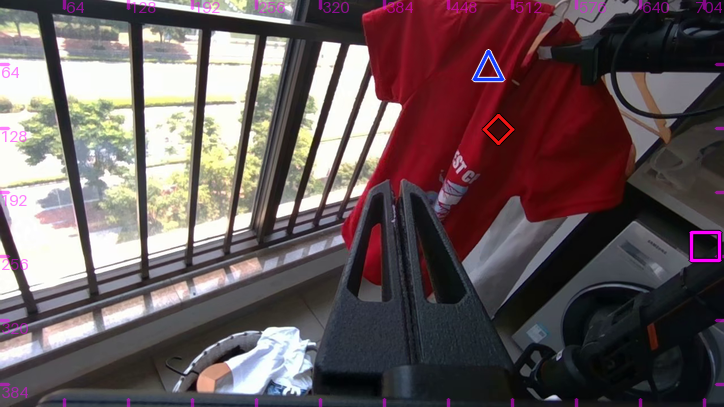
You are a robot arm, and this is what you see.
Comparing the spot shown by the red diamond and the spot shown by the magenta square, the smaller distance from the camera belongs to the spot shown by the red diamond.
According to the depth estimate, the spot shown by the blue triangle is 60.8cm from the camera.
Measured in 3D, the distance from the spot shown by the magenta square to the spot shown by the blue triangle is 115.4cm.
